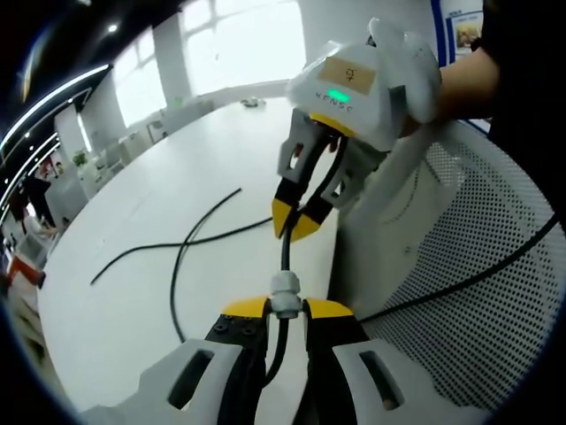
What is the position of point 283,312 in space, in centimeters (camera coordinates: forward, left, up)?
(10.2, 0.2, -5.8)

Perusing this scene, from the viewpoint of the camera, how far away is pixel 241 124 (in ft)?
2.941

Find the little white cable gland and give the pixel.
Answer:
(286, 292)

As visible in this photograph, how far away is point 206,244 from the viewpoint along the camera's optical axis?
0.317 metres

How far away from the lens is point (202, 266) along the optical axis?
282mm

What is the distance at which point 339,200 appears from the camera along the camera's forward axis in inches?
6.04

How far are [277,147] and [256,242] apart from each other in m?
0.393

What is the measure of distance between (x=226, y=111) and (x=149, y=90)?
2160mm

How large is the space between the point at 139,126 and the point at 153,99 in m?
0.597

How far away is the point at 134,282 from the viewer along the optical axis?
0.256 metres

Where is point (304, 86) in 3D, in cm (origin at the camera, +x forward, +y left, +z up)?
(7.4, -0.9, 6.1)

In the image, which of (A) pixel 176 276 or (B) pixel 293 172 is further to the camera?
(A) pixel 176 276

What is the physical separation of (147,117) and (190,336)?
3.576 meters

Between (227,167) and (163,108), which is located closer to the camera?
(227,167)

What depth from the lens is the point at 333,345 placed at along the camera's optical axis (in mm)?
61

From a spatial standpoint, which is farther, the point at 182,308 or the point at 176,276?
the point at 176,276

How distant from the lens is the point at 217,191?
438 millimetres

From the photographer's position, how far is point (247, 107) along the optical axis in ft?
4.332
